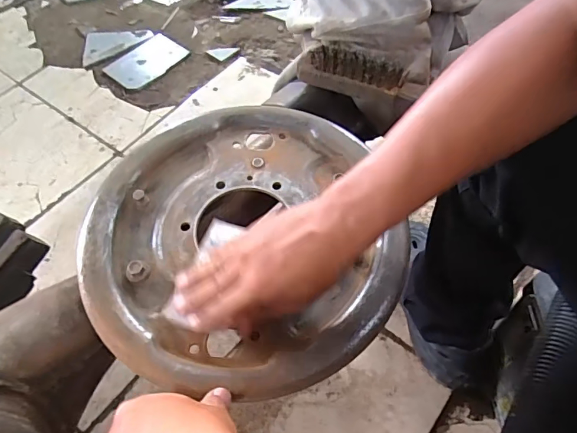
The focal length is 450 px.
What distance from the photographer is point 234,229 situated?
41.8 centimetres

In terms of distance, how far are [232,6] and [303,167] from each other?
0.919 metres

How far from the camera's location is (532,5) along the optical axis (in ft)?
1.013

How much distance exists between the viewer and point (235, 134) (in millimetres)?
484

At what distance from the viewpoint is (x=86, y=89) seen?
105.2 cm

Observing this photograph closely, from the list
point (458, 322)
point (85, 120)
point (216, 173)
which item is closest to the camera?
point (216, 173)

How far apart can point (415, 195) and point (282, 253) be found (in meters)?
0.105

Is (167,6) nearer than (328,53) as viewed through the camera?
No

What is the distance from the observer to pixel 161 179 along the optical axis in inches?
18.25

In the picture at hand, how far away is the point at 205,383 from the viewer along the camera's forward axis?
346mm

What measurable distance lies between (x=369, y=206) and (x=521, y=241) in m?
0.176

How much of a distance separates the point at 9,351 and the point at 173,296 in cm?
13.7

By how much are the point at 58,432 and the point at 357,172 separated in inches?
14.25

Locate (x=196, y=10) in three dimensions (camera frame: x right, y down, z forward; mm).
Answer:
(-251, -559, 1217)

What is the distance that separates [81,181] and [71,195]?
0.124ft

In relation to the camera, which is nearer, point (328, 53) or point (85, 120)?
point (328, 53)

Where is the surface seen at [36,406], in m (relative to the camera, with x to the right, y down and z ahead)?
(-0.219, 0.165, 0.389)

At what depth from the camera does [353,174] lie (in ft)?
1.100

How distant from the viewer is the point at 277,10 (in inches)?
46.01

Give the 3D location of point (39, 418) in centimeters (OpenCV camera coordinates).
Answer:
(-21.8, 17.7, 39.1)

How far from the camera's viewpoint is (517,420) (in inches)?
17.60

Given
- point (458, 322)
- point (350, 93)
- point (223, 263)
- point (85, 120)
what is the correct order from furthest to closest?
point (85, 120) → point (458, 322) → point (350, 93) → point (223, 263)

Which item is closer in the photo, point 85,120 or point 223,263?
point 223,263
